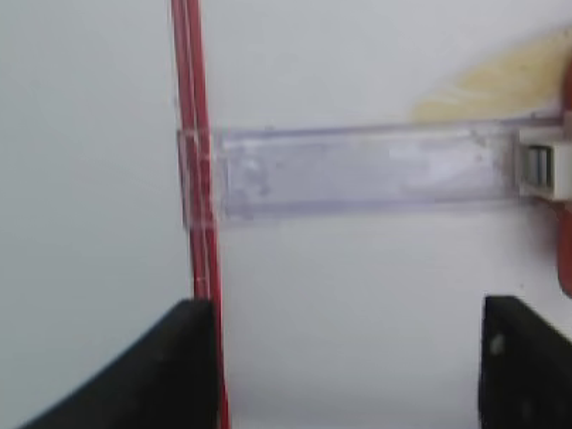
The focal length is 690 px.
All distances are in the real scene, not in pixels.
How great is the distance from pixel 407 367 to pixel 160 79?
0.156 meters

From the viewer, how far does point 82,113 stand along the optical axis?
0.280 metres

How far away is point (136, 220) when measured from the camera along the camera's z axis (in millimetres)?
287

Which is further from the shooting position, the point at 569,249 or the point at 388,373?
the point at 388,373

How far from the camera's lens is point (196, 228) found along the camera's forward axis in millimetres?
286

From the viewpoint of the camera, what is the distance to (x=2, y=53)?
0.908 ft

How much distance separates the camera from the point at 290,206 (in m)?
0.283

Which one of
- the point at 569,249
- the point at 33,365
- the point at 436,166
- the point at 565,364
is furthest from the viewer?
the point at 33,365

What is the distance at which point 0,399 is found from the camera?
0.304 m

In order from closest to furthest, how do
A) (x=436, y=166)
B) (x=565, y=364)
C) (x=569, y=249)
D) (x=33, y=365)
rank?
(x=565, y=364), (x=569, y=249), (x=436, y=166), (x=33, y=365)

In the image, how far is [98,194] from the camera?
0.286 meters

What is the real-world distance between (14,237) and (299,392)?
13.2 cm

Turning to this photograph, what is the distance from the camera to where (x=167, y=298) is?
0.292 m

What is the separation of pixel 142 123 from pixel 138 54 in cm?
2.7

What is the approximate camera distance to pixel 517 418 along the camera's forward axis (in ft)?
0.321

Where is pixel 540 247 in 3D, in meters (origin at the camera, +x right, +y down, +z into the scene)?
(0.105, 0.014, 0.281)

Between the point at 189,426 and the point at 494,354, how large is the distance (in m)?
0.048

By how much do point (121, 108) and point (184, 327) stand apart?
7.47 inches

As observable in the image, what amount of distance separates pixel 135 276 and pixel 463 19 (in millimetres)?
168

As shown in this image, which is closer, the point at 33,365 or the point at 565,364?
the point at 565,364

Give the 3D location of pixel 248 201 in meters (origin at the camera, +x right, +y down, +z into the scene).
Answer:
(-0.015, -0.005, 0.283)

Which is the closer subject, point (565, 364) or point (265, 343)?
point (565, 364)

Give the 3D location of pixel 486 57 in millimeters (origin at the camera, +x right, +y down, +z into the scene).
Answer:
(79, -62, 268)
